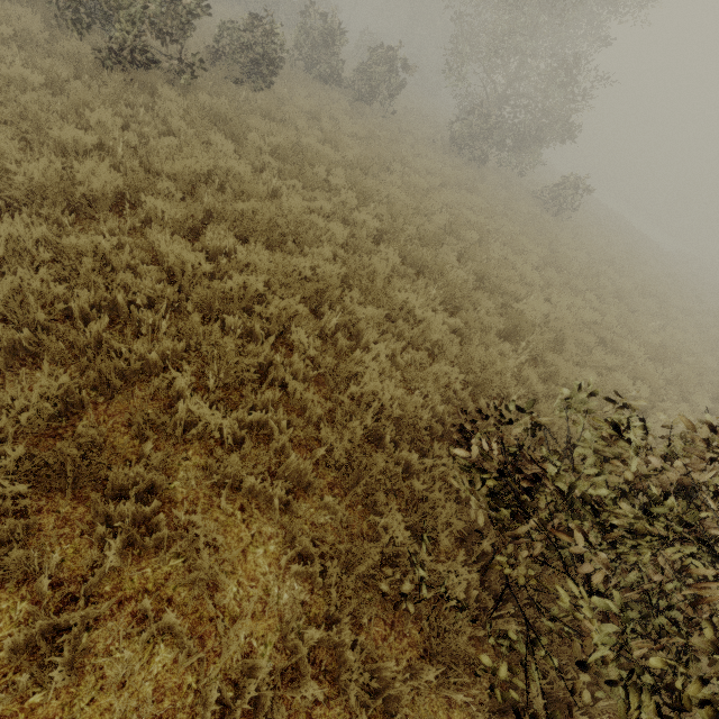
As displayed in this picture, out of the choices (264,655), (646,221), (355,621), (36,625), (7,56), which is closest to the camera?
(36,625)

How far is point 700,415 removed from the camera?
26.3 ft

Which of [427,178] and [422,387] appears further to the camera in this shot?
[427,178]

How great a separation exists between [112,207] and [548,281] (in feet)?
37.5

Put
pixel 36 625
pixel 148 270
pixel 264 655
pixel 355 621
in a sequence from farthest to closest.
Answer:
pixel 148 270 → pixel 355 621 → pixel 264 655 → pixel 36 625

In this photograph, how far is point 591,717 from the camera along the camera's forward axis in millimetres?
3092

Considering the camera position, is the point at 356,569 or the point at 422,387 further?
the point at 422,387

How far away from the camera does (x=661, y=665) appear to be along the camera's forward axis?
6.08 ft

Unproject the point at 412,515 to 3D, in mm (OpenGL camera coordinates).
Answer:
(562, -1640, -3789)

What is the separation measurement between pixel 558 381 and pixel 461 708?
516 centimetres

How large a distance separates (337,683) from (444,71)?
24561 millimetres

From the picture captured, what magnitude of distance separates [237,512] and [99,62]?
10.0 m

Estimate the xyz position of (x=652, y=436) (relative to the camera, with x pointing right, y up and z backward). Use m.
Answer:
(2.45, -0.64, -3.01)

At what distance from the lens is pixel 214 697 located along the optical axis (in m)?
2.26

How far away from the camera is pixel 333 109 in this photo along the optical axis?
14.0 metres

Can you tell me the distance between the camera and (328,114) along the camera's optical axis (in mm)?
13977

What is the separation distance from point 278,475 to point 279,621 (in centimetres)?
119

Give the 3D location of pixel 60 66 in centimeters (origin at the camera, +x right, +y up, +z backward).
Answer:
(-564, 551, -677)

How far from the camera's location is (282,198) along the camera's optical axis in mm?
7070

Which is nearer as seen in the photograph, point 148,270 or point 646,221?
point 148,270

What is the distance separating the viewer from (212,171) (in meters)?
7.23

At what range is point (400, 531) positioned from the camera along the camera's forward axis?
3.48 m

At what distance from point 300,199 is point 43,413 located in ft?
18.2
